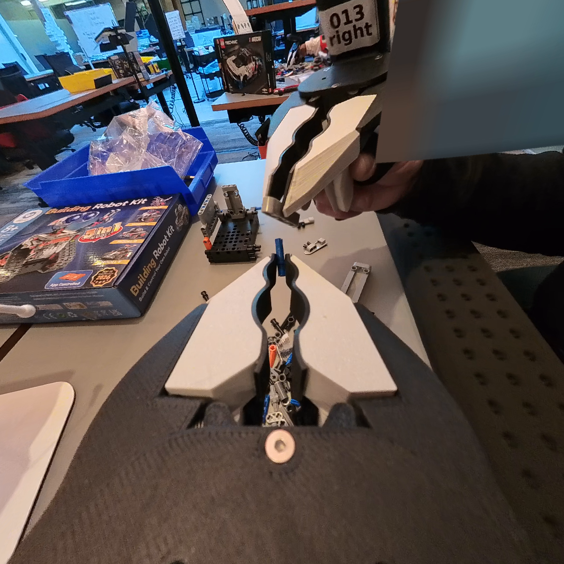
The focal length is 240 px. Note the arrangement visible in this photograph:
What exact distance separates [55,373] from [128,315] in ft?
0.307

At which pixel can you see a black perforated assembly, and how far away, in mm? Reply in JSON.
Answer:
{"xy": [232, 241], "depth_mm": 362}

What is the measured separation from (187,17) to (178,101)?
8.814 feet

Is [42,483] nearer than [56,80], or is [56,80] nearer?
[42,483]

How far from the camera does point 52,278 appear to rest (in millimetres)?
295

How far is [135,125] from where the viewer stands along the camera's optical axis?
465 mm

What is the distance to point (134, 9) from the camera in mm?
2327

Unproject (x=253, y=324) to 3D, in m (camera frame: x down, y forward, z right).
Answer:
(0.015, 0.084, -0.010)

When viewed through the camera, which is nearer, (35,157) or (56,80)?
(35,157)

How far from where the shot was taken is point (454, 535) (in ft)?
0.126

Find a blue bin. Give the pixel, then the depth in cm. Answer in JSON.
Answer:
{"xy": [122, 183], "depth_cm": 41.4}

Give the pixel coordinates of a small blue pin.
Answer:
(279, 251)

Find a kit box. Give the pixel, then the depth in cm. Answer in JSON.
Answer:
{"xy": [91, 250], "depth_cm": 32.5}

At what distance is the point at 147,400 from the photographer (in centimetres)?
6.1

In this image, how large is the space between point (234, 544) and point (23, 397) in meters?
0.355

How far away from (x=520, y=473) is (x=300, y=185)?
0.770 ft

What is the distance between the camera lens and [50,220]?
1.341ft

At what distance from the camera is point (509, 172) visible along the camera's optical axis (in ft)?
0.811

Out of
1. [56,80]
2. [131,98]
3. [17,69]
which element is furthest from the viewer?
[56,80]

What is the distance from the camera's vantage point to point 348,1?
159mm

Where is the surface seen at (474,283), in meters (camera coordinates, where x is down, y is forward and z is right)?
(0.001, 0.261, 0.212)

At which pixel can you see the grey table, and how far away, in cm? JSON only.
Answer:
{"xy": [122, 342], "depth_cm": 29.1}
